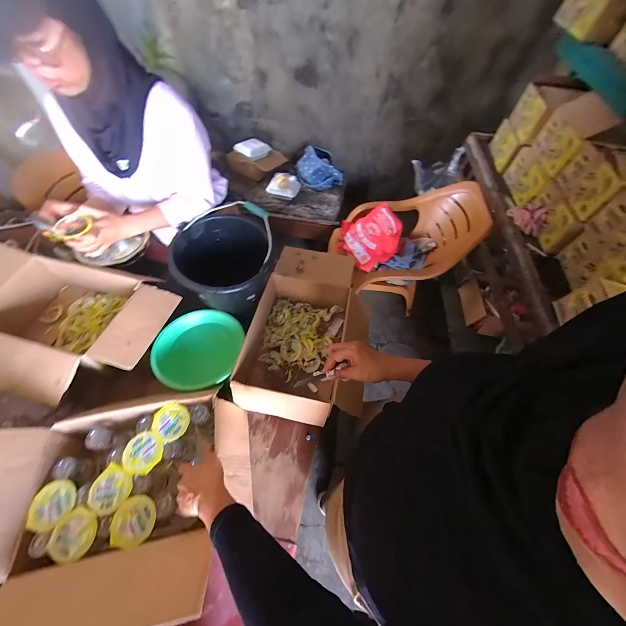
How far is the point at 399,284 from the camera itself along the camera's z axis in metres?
1.475

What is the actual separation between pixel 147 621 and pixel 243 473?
11.08 inches

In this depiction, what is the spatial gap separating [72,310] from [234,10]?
58.57 inches

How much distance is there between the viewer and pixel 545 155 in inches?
40.25

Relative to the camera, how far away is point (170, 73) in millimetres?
1586

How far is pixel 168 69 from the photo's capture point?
5.136 ft

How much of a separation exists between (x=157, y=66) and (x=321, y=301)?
185.9 cm

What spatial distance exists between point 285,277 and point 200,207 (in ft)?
0.989

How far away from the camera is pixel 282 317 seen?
2.716ft

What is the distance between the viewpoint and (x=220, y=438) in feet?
1.891

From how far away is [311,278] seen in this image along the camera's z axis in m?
0.799

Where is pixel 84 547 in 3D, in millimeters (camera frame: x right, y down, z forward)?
(-394, 404, 468)

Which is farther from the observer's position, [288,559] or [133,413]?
[133,413]

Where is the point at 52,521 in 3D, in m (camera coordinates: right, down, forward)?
(-0.469, 0.375, 0.488)

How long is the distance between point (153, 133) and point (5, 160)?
174.5 cm

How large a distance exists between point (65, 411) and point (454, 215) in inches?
68.14

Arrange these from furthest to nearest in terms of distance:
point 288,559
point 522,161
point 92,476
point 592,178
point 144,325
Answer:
point 522,161 → point 592,178 → point 144,325 → point 92,476 → point 288,559

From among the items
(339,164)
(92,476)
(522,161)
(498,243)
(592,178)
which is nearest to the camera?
(92,476)

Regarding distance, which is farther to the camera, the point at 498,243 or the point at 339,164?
the point at 339,164

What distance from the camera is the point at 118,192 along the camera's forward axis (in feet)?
2.429

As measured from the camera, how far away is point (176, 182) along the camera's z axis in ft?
2.339

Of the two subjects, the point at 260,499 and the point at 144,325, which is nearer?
the point at 260,499

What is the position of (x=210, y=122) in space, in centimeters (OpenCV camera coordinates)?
(-67.7, -126.3, 179.5)
